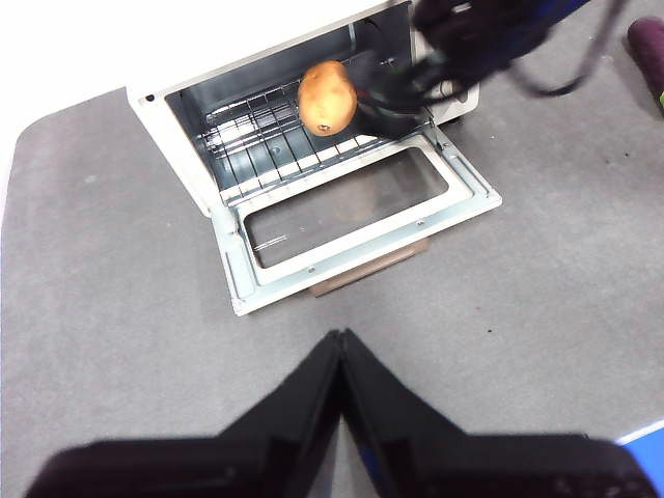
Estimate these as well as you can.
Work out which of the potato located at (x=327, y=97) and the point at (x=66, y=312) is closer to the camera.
the potato located at (x=327, y=97)

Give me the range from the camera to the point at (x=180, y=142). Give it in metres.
0.477 metres

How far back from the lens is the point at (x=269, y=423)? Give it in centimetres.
8.2 centimetres

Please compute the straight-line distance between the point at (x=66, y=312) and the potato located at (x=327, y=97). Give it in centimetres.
39.7 centimetres

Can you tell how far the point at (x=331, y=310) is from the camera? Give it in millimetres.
497 millimetres

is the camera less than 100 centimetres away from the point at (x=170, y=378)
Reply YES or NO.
YES

